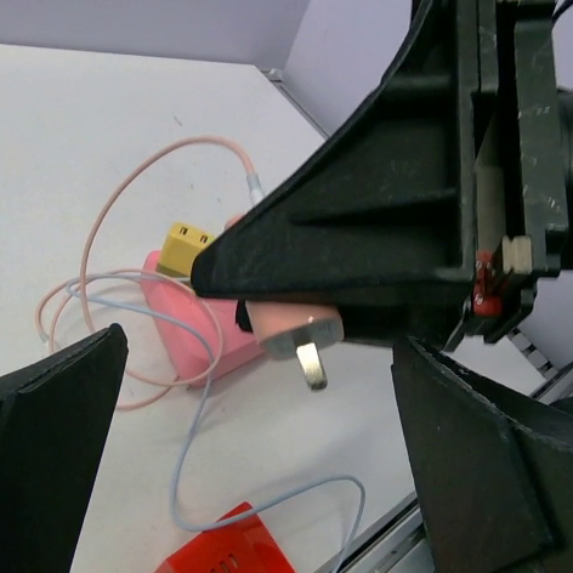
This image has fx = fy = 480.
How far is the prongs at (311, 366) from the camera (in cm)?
15.7
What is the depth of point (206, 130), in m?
0.659
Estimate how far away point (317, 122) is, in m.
0.881
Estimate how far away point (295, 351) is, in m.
0.147
